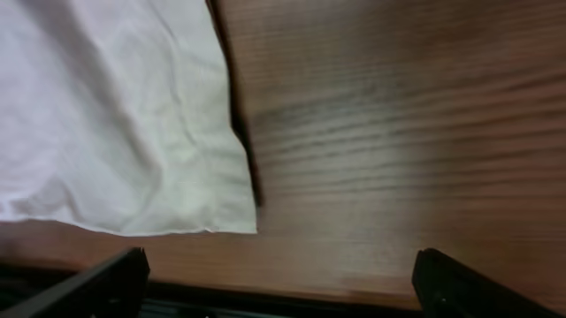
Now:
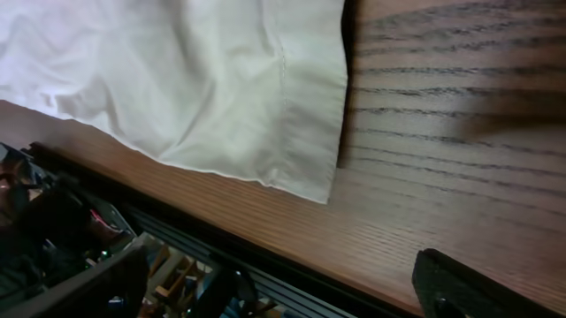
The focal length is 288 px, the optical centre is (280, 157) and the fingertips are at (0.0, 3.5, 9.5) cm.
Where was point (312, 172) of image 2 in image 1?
[242, 213]
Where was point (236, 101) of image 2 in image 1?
[177, 178]
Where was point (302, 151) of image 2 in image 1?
[231, 201]
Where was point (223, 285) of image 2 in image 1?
out of view
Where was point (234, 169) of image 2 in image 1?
[186, 225]
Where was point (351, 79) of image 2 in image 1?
[249, 149]
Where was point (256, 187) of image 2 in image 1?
[206, 237]
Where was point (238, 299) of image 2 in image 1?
out of view
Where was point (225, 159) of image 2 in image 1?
[178, 220]
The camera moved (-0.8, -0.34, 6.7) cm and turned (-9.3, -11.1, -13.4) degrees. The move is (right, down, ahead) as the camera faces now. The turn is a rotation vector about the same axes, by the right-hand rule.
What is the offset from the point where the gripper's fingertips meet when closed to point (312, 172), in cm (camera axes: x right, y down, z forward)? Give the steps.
Match in image 1: (242, 213)
Lens distortion: small
Without the rotation = (242, 213) rotated by (9.3, 11.1, 13.4) degrees = (292, 162)
Shift in x = 292 - 312 = -20 px
Pixels from centre = 292 - 280 = 12 px
Depth = (focal length * move right - pixels from centre * move ahead) / shift = (288 * (-0.8) - 12 * 6.7) / (-20) = (-230.4 - 80.4) / (-20) = -310.8 / (-20) = 15.5 cm
Right of the camera = (x - centre x) * depth / focal length = (312 - 280) * 15.5 / 288 = 1.7 cm
Down from the camera = (y - centre y) * depth / focal length = (172 - 157) * 15.5 / 288 = 0.8 cm
Offset = (right, down, depth) - fingertips = (1.7, 0.8, 15.5) - (0.0, 3.5, 9.5) = (1.7, -2.7, 6.0) cm
Would the fingertips close on that exact spot? no
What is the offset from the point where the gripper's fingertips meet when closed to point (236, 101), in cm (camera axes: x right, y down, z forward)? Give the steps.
Match in image 1: (177, 178)
Lens distortion: small, but the point shifts too little to triangulate reliably
Depth ~ 15.0 cm
Right of the camera = (x - centre x) * depth / focal length = (236 - 280) * 15.0 / 288 = -2.3 cm
Down from the camera = (y - centre y) * depth / focal length = (101 - 157) * 15.0 / 288 = -2.9 cm
Offset = (right, down, depth) - fingertips = (-2.3, -2.9, 15.0) - (0.0, 3.5, 9.5) = (-2.3, -6.4, 5.5) cm
Would the fingertips close on that exact spot? no
